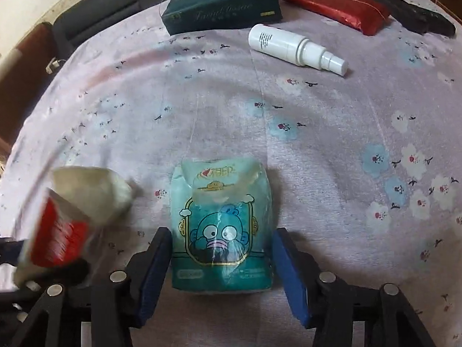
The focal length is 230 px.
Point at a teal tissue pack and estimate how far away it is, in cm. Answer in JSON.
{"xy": [221, 225], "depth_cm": 11.4}
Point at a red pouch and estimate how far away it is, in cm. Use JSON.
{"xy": [336, 7], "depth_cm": 20.1}
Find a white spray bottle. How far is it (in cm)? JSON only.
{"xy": [295, 49], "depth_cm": 16.7}
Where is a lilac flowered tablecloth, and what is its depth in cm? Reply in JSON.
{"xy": [410, 140], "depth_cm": 12.1}
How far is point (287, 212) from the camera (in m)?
0.128
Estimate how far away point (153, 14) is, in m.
0.388
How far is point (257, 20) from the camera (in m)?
0.227
